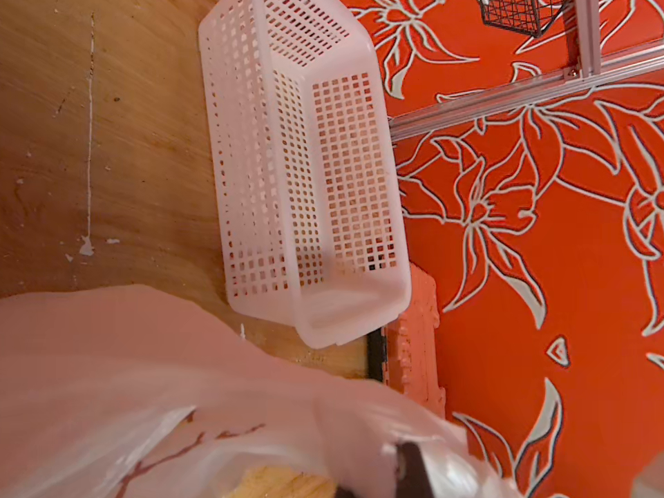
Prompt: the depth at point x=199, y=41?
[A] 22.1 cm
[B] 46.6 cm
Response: [B]

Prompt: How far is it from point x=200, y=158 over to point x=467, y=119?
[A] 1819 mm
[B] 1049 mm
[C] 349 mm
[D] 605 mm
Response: [D]

